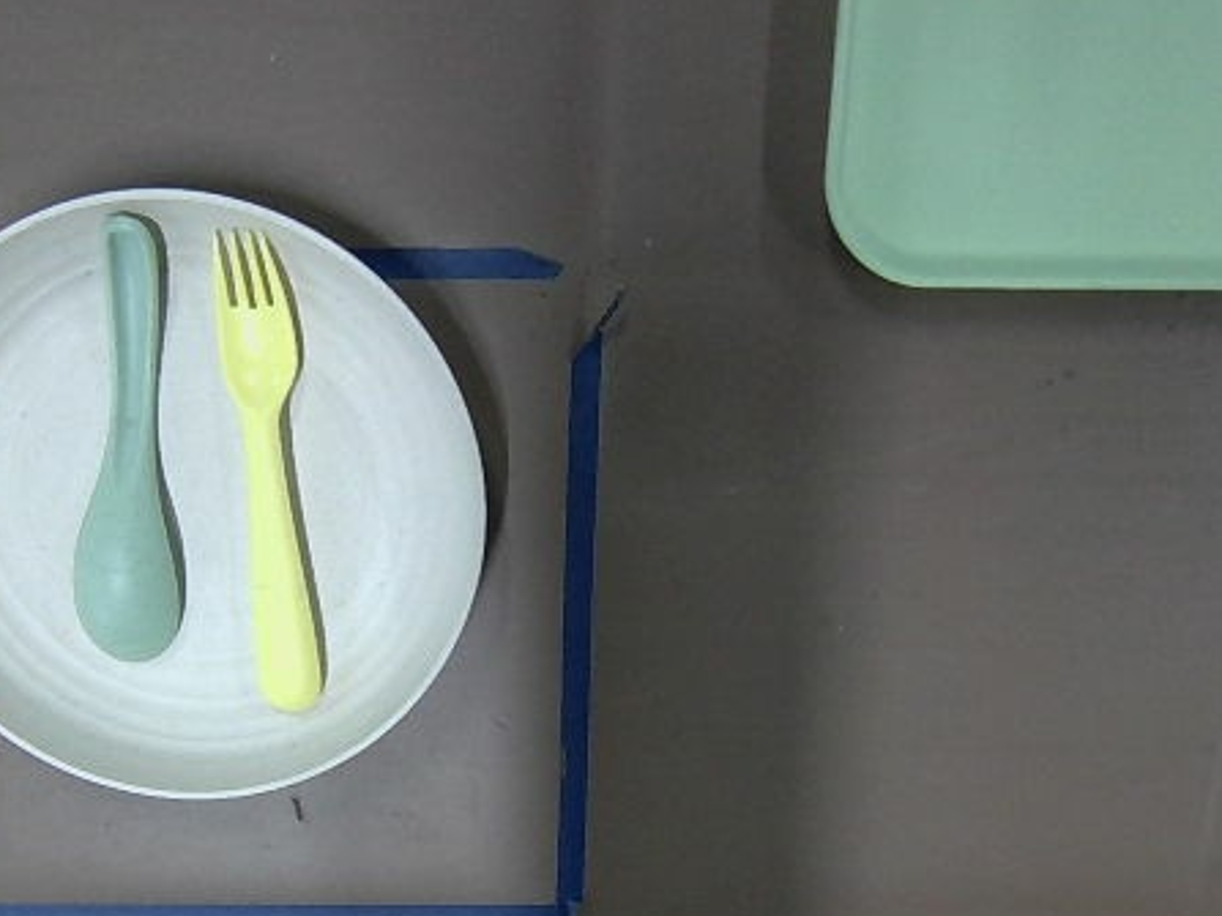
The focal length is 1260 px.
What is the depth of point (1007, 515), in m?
0.440
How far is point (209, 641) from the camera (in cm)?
44.9
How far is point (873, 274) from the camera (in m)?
0.416
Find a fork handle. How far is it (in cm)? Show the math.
Pixel: (285, 632)
Edge pixels: (259, 423), (295, 710)
Span in pixels = √((295 − 259)² + (710 − 423)²) = 289 px
Real span ≈ 10.0 cm
Distance from the camera = focal length × real span / span in pixels = 1260 × 10.0 / 289 = 43.6 cm
